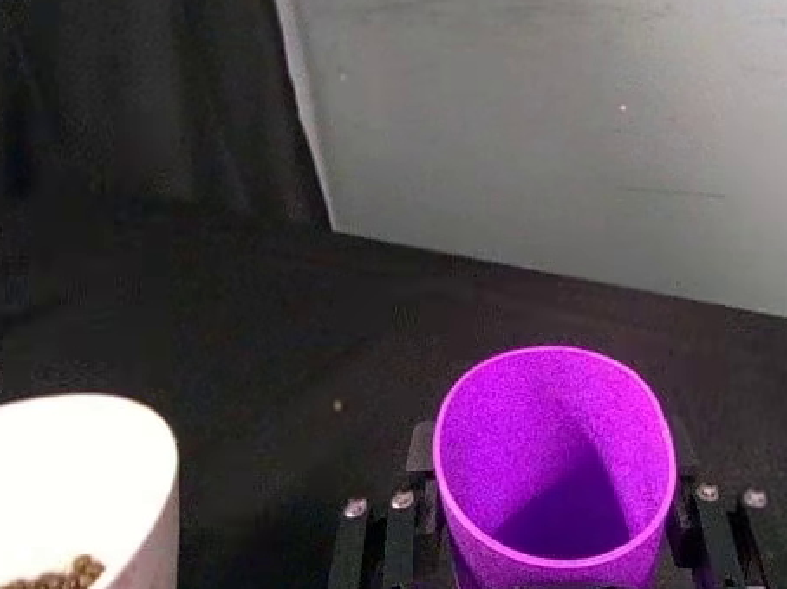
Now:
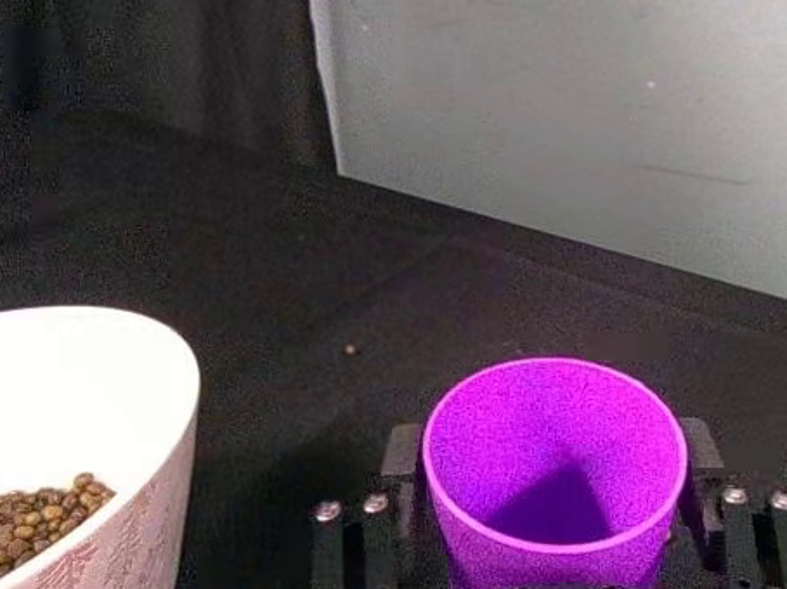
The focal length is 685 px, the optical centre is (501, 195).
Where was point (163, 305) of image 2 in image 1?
[152, 381]
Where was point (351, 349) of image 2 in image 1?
[338, 404]
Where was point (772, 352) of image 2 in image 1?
[747, 367]
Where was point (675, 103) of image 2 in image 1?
[648, 124]
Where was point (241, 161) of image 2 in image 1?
[229, 226]
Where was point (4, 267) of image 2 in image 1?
[2, 355]
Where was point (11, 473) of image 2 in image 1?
[11, 562]
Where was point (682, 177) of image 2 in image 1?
[663, 196]
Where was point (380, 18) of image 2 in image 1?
[356, 69]
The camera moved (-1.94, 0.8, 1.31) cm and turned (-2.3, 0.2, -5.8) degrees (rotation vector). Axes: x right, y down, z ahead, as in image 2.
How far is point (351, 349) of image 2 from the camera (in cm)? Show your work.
Same point in image 1: (338, 404)
Lens distortion: small
Without the rotation = (338, 404) rotated by (2.3, -0.2, 5.8) degrees = (319, 357)
Parallax in x = 319 − 351 = -32 px
Pixels from centre = 319 − 501 = -182 px
Depth = (focal length × move right − pixels from centre × move ahead) ÷ parallax = (685 × (-1.94) − (-182) × 1.31) ÷ (-32) = (-1328.9 − (-238.42)) ÷ (-32) = -1090.48 ÷ (-32) = 34.1 cm
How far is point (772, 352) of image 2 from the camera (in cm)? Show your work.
Same point in image 1: (747, 367)
Lens distortion: small
Without the rotation = (747, 367) rotated by (2.3, -0.2, 5.8) degrees = (725, 361)
Parallax in x = 725 − 772 = -47 px
Pixels from centre = 725 − 501 = 224 px
Depth = (focal length × move right − pixels from centre × move ahead) ÷ parallax = (685 × (-1.94) − 224 × 1.31) ÷ (-47) = (-1328.9 − 293.44) ÷ (-47) = -1622.34 ÷ (-47) = 34.5 cm
